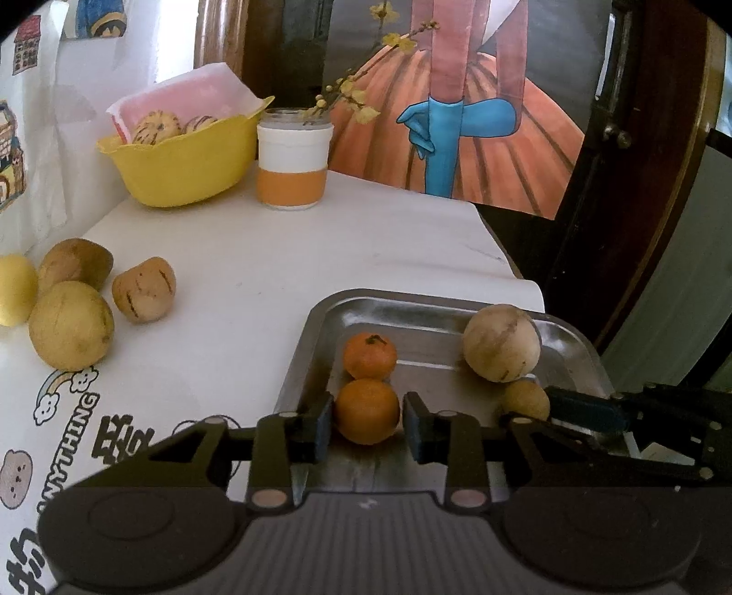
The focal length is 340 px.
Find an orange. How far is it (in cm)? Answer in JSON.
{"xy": [367, 405], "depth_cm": 14.2}
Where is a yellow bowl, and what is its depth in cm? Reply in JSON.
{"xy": [189, 168], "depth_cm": 28.3}
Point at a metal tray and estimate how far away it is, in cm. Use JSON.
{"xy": [425, 327], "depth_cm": 23.1}
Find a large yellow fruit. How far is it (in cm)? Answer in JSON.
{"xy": [77, 304], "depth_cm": 14.0}
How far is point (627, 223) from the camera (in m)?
0.602
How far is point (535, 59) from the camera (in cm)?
48.6
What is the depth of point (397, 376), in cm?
19.6
